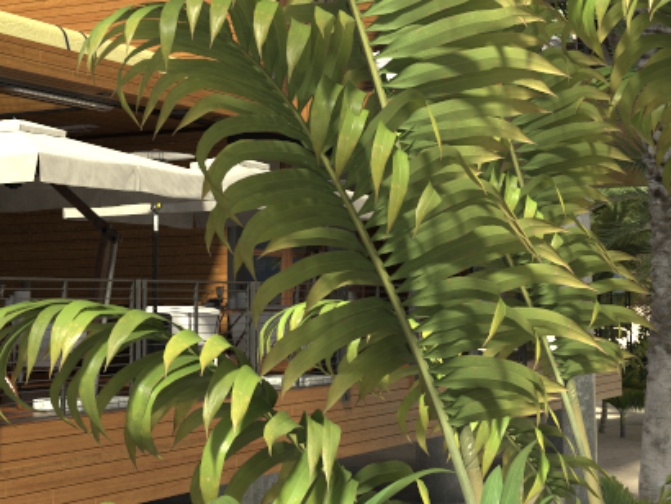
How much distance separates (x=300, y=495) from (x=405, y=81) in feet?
3.57

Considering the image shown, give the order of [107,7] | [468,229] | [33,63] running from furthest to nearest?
[107,7] → [33,63] → [468,229]

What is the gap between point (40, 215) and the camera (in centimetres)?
1899

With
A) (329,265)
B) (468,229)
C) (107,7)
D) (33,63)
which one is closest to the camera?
(468,229)

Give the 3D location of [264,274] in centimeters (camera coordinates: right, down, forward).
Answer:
(-90, 27, 1855)

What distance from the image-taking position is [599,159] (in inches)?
244

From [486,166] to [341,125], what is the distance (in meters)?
2.58

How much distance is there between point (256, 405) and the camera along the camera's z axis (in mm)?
3642

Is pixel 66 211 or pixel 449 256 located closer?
pixel 449 256

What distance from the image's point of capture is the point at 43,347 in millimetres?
12631

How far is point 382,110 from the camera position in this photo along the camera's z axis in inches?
140

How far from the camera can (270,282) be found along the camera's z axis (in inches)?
155

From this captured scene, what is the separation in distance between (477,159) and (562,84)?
2.26 metres

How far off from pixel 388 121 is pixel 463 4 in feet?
1.54

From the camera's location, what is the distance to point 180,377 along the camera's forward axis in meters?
3.58

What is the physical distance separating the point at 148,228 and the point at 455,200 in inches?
585

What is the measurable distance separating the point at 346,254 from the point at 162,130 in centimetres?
1444

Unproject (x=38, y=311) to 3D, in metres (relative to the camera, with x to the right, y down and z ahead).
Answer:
(-0.75, 0.15, 3.74)

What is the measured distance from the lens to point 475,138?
396 cm

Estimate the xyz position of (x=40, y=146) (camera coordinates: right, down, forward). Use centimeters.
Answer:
(-215, -77, 1066)

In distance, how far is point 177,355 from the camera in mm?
3665

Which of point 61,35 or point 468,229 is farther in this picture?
point 61,35

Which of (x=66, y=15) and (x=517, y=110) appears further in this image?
(x=66, y=15)
